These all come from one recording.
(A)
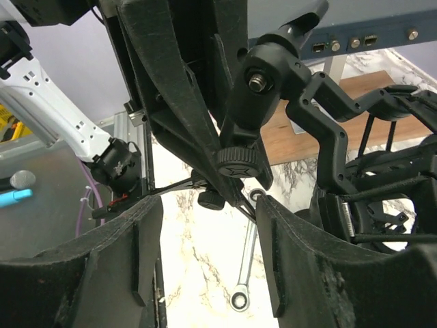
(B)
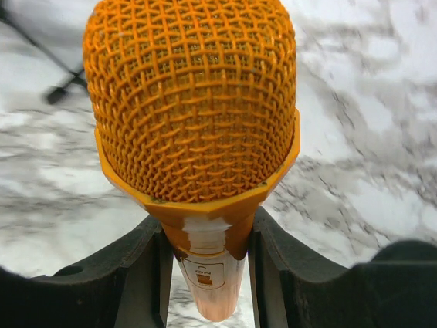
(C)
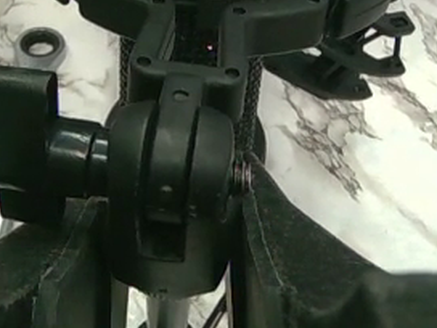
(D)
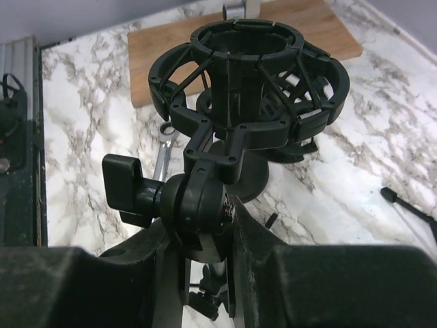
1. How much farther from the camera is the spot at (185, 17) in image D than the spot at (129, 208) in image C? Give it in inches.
20.6 inches.
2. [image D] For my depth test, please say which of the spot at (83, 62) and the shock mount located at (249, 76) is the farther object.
The spot at (83, 62).
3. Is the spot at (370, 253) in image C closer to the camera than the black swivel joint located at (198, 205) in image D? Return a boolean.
False
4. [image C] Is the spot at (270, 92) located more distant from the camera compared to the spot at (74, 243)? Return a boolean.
True
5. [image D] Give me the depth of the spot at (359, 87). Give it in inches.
18.5 inches.
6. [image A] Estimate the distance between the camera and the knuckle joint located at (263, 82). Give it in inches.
3.9 inches.
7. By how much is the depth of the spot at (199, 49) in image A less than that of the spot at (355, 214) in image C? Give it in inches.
10.5 inches.
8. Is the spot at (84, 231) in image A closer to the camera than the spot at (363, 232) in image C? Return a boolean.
False
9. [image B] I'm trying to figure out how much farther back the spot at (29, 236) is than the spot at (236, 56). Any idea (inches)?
8.7 inches.
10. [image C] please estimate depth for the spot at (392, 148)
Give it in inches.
18.0 inches.
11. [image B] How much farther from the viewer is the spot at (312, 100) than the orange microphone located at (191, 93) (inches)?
9.7 inches.
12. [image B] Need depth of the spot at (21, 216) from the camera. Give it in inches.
11.2 inches.
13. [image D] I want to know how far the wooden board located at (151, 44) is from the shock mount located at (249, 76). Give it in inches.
18.7 inches.
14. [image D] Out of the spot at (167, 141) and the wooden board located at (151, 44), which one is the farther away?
The wooden board located at (151, 44).
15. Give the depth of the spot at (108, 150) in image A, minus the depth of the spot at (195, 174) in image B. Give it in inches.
18.1 inches.
